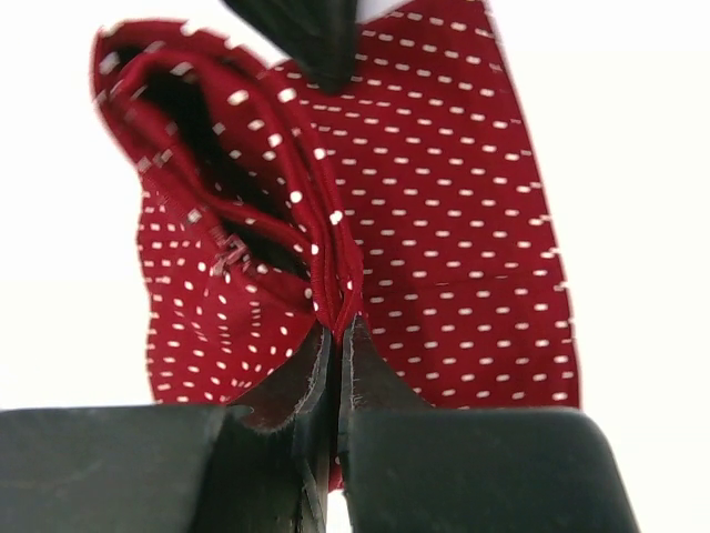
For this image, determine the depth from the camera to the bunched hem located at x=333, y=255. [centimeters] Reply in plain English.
Seen from the camera, the bunched hem located at x=333, y=255 lies at a depth of 14.3 centimeters.
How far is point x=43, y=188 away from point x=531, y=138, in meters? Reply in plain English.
The real-world distance between point x=43, y=188 and point x=531, y=138 is approximately 0.338 meters.
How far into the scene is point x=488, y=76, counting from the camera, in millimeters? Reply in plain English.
Relative to the camera, point x=488, y=76 sits at a depth of 221 millimeters.
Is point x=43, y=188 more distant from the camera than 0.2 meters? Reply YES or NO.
YES.
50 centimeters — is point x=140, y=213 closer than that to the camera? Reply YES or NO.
YES.
